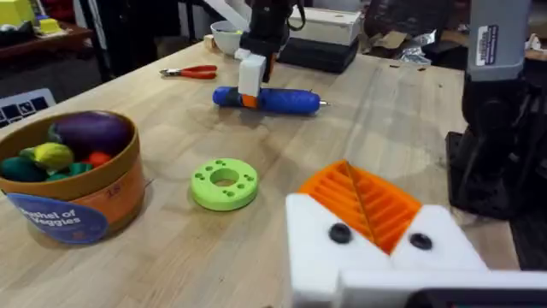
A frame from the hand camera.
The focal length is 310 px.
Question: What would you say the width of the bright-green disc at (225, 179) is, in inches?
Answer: 3.3 in

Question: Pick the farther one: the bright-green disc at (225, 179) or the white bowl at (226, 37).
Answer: The white bowl

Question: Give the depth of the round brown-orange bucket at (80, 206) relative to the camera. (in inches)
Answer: 11.8 in

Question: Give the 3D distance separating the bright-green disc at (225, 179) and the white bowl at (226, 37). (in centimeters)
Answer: 50.5 cm

